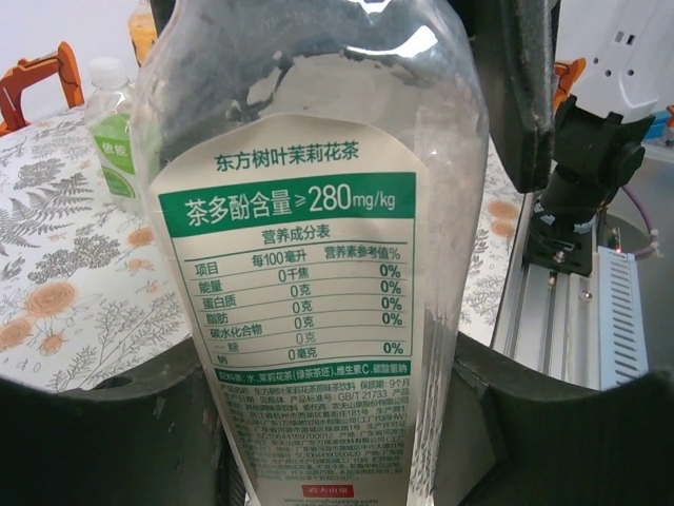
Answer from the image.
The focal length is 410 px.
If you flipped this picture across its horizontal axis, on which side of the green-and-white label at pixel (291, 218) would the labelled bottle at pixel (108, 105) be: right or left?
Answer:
left
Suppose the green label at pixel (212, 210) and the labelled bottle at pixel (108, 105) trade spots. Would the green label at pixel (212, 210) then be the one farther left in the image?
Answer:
yes
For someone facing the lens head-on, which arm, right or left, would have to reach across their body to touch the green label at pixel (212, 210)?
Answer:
left
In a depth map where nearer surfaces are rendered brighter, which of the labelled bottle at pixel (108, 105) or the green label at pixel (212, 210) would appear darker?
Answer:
the labelled bottle
